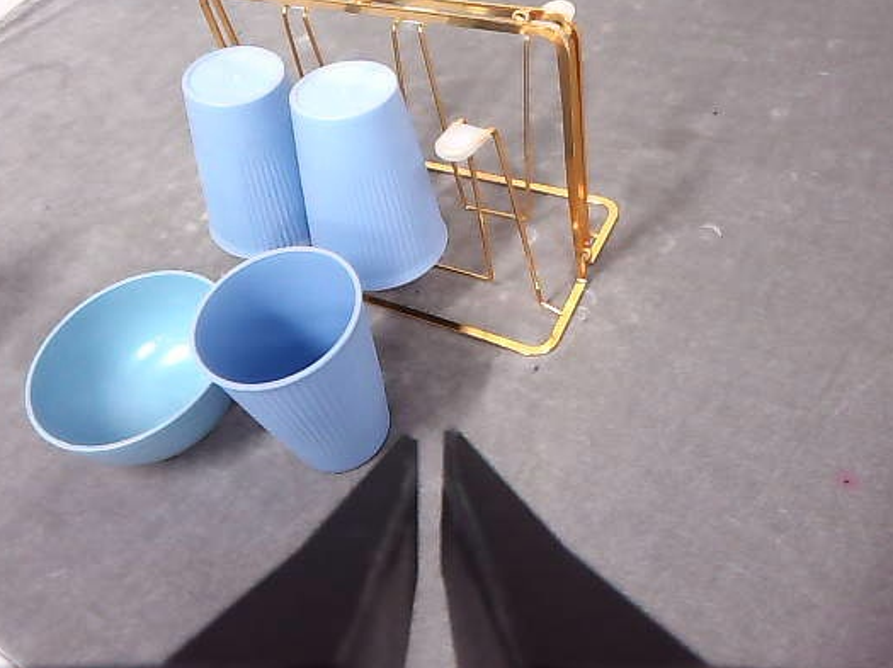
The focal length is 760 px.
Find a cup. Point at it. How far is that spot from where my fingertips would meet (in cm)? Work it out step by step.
Where the fingertips would meet: at (433, 460), depth ≈ 12.3 cm
Cup: at (283, 330), depth ≈ 40.0 cm
Forward = object depth - fingertip depth = 40.0 - 12.3 = 27.7 cm
Right of the fingertips ≈ -7.6 cm
Down from the fingertips ≈ -0.1 cm
Distance = √(forward² + right² + down²) = √(27.7² + (-7.6)² + (-0.1)²) = 28.7 cm
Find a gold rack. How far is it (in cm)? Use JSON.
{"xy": [410, 11], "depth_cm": 37.2}
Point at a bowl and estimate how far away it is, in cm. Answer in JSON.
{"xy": [119, 393], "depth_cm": 46.7}
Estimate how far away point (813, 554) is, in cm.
33.9
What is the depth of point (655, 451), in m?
0.386
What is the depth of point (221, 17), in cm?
46.0
